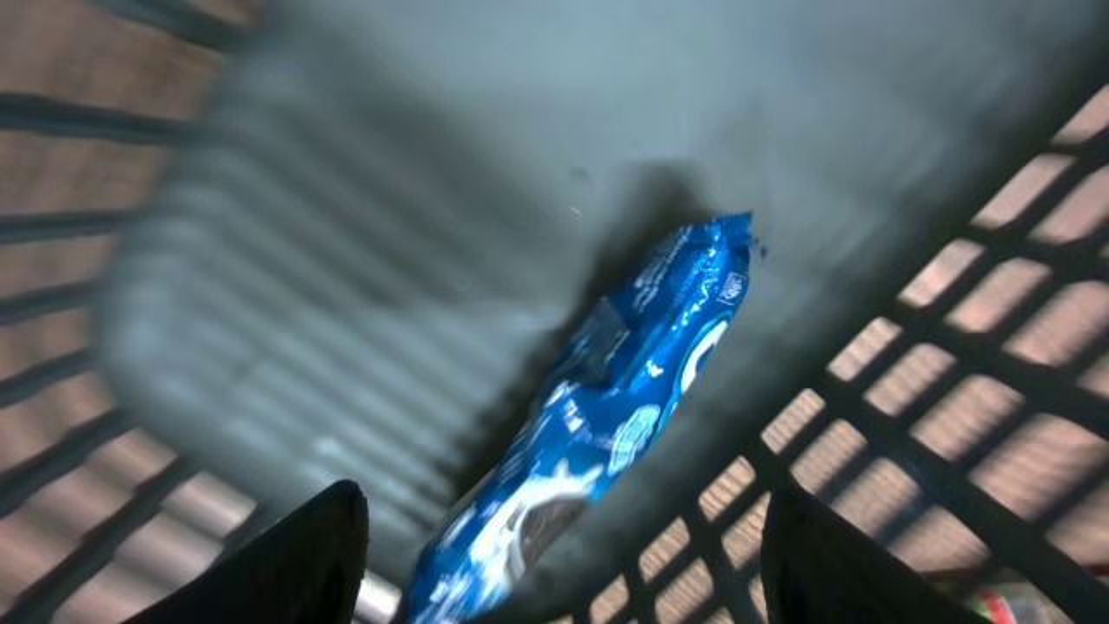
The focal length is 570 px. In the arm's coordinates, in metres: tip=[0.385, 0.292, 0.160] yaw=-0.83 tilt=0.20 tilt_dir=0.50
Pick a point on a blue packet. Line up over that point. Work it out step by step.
Blue packet: at (629, 363)
Where the gripper would land: (537, 311)
Offset right in the picture ~ 0.028 m
Offset up in the picture ~ -0.003 m
Picture right, in the arm's axes = (cos(yaw), sin(yaw)) = (cos(-0.83), sin(-0.83)) = (0.675, -0.738)
Picture up, in the arm's axes = (-sin(yaw), cos(yaw)) = (0.738, 0.675)
Move = offset right * picture right + offset up * picture up = 0.028 * (0.675, -0.738) + (-0.003) * (0.738, 0.675) = (0.017, -0.023) m
Target = tip + move = (0.385, 0.292) + (0.017, -0.023) = (0.402, 0.269) m
Distance to move = sqrt(0.017**2 + (-0.023)**2) = 0.029 m
Lined up before moving (within 0.02 m)? 0.029 >= 0.02, so no
